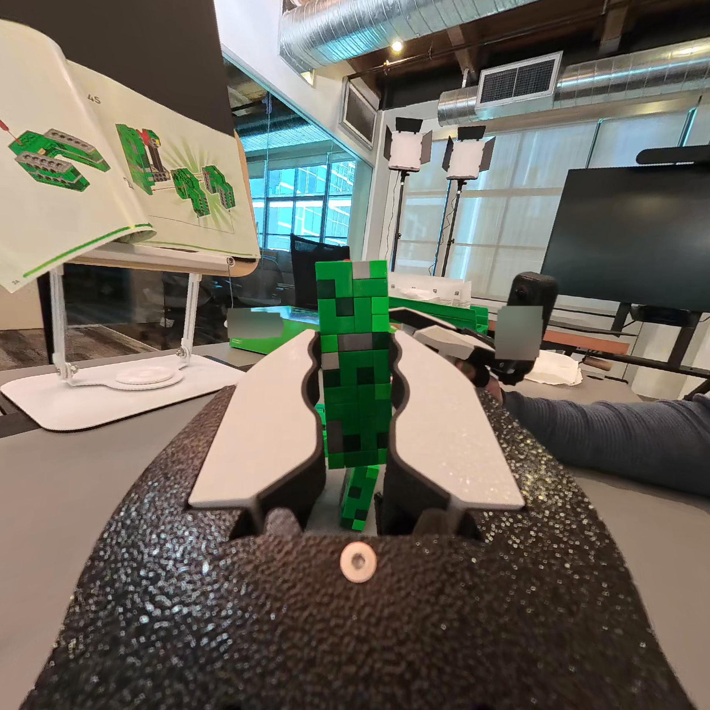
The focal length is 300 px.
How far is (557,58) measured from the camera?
2.653 metres

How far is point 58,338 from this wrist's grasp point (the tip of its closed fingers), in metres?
0.367

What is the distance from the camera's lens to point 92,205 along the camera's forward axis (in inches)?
9.63

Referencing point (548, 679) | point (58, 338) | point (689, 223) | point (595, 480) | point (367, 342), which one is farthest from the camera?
point (689, 223)

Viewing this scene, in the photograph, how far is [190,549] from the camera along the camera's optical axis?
0.178 feet

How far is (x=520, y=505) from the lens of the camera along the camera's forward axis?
0.062 meters

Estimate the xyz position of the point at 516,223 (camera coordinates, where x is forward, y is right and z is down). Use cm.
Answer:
(382.0, 206.5, -169.1)

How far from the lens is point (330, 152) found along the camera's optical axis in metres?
4.485

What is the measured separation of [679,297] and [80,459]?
3.267 m

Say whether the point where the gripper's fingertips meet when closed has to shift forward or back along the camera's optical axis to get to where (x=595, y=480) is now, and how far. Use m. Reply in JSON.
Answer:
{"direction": "forward", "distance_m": 0.156}

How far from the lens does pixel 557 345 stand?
2.810 feet

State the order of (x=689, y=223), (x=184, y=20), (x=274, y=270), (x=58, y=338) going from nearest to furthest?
(x=58, y=338)
(x=184, y=20)
(x=689, y=223)
(x=274, y=270)

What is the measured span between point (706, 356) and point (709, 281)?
1272mm

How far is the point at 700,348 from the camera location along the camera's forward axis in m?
2.858

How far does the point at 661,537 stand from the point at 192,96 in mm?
688

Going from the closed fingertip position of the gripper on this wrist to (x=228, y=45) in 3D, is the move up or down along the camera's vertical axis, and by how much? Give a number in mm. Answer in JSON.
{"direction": "up", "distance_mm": 2402}

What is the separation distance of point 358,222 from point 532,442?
494.6cm

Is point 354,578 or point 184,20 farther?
point 184,20

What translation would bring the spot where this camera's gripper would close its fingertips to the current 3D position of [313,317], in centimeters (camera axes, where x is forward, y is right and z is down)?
(45.8, -8.4, -6.7)

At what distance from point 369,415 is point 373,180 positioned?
191.39 inches

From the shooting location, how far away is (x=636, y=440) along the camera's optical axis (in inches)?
11.73

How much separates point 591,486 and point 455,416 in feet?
1.018

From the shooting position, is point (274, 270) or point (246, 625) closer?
point (246, 625)

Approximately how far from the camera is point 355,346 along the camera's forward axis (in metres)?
0.134

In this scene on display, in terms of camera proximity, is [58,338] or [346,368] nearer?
[346,368]

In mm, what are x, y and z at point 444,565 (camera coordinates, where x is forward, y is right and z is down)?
(49, 15, 35)

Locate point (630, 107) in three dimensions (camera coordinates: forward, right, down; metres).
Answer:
(3.036, 2.810, -2.527)
